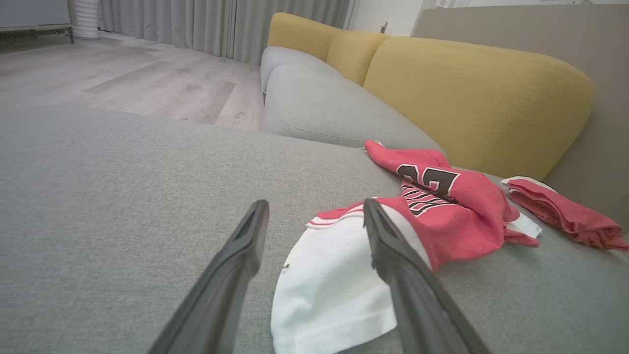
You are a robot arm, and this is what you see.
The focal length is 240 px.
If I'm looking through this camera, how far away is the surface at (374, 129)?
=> I'd estimate 0.697 metres.
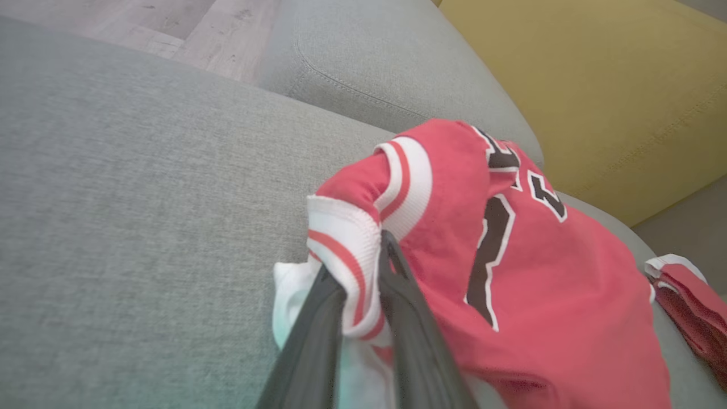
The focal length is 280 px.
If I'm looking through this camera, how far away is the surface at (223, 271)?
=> I'd estimate 0.113 metres.
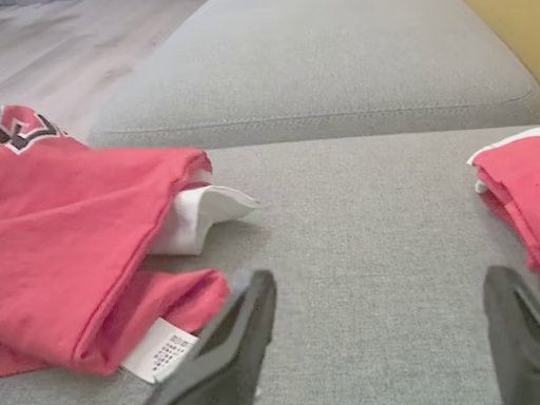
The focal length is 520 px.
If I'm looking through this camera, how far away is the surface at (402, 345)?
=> I'd estimate 0.211 metres.
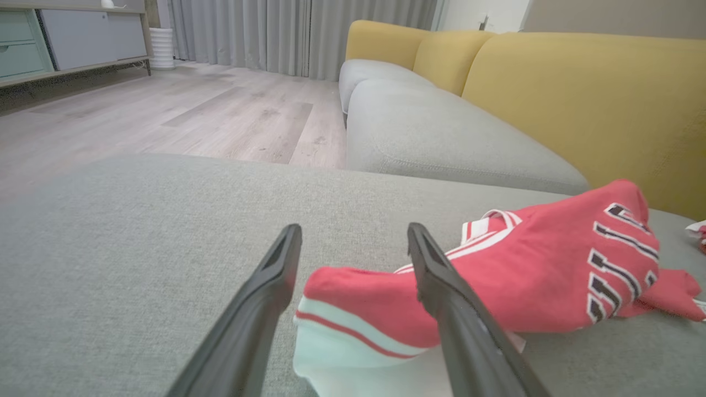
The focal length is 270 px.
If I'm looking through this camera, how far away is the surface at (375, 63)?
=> I'd estimate 2.081 metres.
